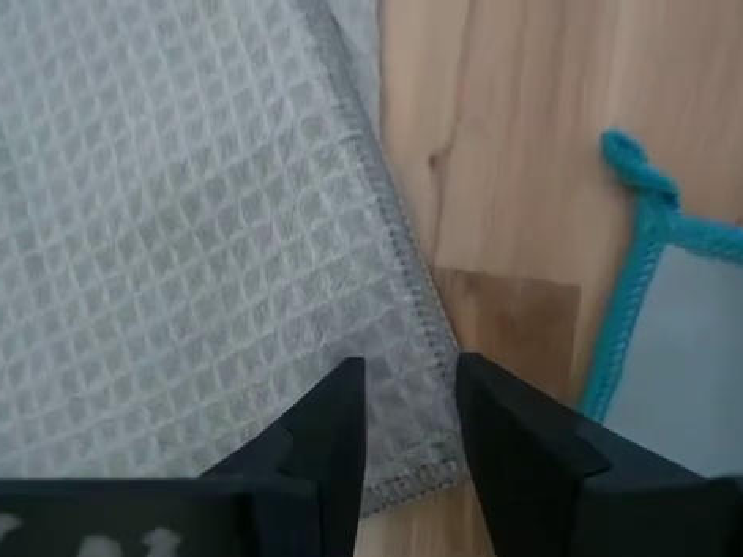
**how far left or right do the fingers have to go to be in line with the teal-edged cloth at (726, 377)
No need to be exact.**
Right: 6 cm

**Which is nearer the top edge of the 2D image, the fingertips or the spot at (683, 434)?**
The fingertips

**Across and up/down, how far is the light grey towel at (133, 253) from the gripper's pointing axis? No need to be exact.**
Left: 7 cm; up: 2 cm

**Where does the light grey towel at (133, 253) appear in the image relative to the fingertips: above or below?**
Above

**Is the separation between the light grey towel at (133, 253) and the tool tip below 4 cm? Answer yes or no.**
No

